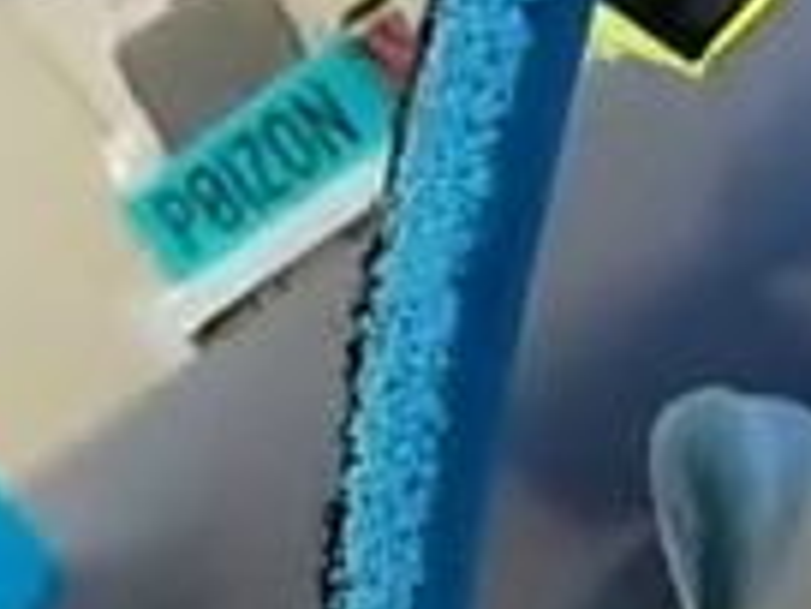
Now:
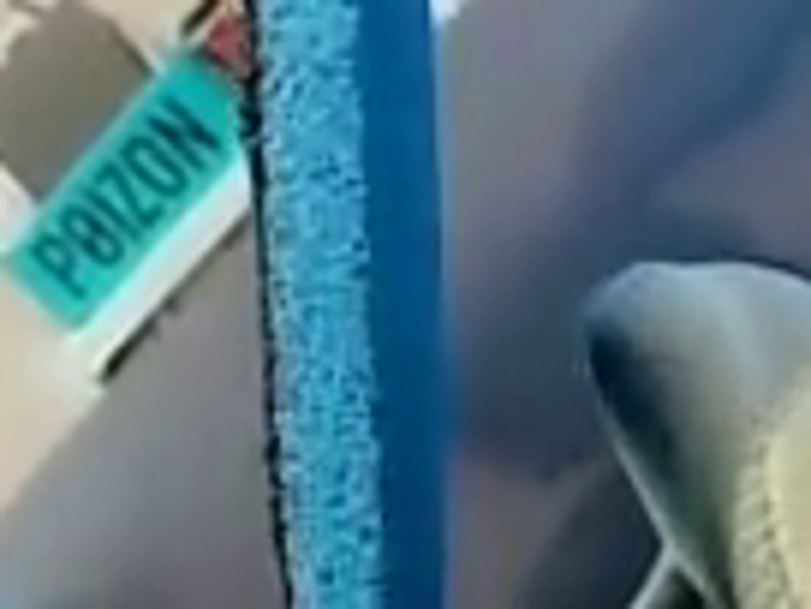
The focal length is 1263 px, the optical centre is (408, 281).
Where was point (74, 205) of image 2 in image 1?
[204, 166]
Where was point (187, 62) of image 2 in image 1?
[342, 51]
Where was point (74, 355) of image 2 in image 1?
[171, 310]
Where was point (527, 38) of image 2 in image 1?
[674, 126]
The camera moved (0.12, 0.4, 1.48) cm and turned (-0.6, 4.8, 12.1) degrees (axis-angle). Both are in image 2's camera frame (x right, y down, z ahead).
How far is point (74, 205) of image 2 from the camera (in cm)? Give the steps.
Match in image 1: (204, 166)
Lens distortion: too large to triangulate
Depth by eye ≈ 167.2 cm
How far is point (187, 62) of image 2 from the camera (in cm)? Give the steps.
Match in image 1: (342, 51)
Lens distortion: small
Corrected for the turn = (342, 51) rotated by (0.6, -4.8, -12.1) degrees = (187, 66)
Shift in y = 66 - 62 = 4 px, too small to triangulate
Depth by eye ≈ 163.8 cm
